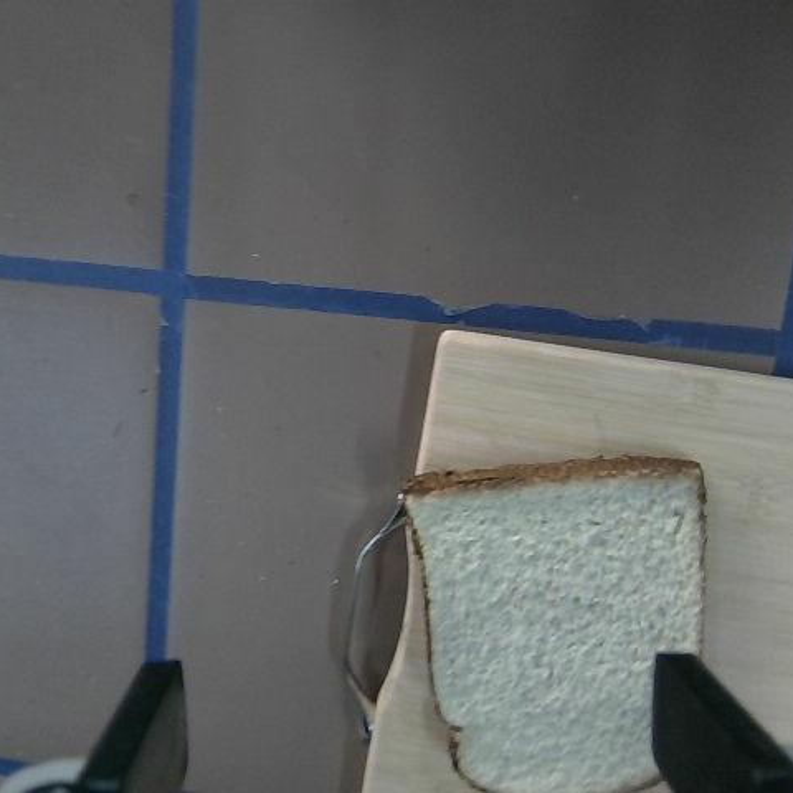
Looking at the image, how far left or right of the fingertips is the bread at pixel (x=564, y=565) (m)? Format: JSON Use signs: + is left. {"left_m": -0.064}
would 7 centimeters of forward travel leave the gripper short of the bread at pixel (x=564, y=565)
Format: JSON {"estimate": true}
